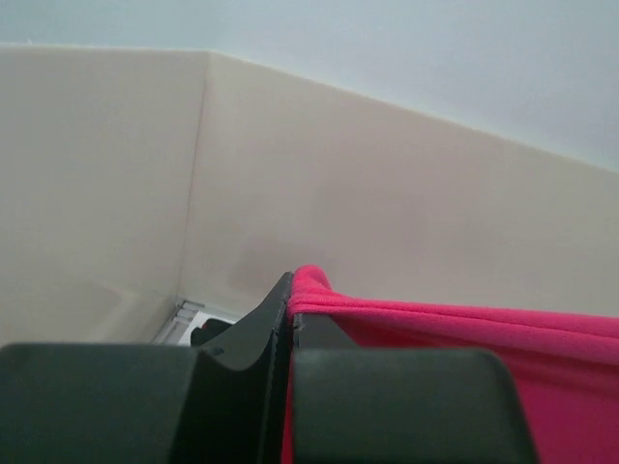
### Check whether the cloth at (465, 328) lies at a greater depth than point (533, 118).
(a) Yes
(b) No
(b)

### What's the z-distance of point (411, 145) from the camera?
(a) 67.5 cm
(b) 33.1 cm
(a)

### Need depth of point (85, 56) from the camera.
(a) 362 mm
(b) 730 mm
(a)

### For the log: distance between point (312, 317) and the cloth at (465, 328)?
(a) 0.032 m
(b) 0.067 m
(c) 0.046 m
(c)

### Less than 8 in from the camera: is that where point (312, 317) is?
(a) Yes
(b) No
(a)

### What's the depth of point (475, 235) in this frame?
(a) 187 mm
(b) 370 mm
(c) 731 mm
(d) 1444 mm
(c)

